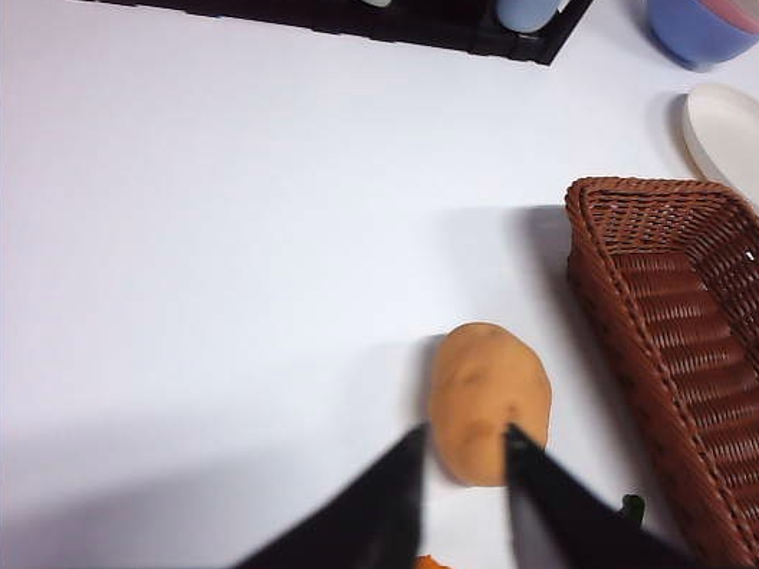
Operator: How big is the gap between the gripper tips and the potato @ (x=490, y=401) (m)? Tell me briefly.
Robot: About 0.189 metres from the potato @ (x=490, y=401).
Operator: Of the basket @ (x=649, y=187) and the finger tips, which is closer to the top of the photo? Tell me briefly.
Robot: The basket @ (x=649, y=187) is nearer the top of the photo than the finger tips.
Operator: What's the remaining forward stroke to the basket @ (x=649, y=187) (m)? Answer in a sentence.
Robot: That'd be 0.327 metres.
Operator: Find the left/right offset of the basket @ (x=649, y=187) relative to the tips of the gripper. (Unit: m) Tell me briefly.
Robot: Roughly 0.124 metres to the right.
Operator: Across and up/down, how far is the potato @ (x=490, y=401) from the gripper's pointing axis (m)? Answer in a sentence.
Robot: You'd move 0.013 metres to the right and 0.081 metres down.
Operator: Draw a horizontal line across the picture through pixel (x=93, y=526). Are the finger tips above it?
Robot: Yes.
